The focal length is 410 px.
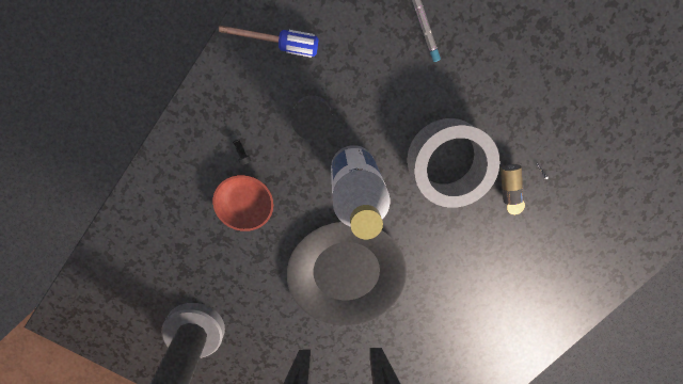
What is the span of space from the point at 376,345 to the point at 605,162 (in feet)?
1.417

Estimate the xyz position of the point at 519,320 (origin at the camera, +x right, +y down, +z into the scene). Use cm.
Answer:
(28.4, 20.5, 65.1)

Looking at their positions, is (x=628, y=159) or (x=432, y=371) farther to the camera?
(x=432, y=371)

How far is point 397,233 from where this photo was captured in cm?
58.8

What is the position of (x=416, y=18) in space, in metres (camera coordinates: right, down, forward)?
(0.090, -0.208, 0.490)

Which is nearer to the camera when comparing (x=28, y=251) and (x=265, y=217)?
(x=265, y=217)

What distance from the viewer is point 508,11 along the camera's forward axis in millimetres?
491

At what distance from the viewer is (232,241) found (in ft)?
1.909

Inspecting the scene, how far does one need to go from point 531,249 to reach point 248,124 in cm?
44.6

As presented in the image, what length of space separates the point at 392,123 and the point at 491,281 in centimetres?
29.3

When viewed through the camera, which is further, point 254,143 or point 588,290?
point 588,290

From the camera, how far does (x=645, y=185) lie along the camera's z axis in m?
0.578

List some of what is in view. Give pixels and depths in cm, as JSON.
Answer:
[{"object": "bottle", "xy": [359, 191], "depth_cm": 40.4}, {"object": "screwdriver", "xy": [284, 41], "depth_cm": 46.9}, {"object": "bolt", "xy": [241, 153], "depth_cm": 52.6}, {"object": "plate", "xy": [346, 275], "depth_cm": 60.5}, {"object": "battery", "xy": [511, 184], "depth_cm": 54.2}, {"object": "pencil", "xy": [426, 30], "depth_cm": 48.6}]

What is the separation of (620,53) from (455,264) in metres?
0.349

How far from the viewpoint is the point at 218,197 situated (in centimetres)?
54.2

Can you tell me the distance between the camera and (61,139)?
123.1 cm

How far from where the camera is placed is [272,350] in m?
0.651

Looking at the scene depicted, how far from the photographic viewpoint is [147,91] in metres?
1.193
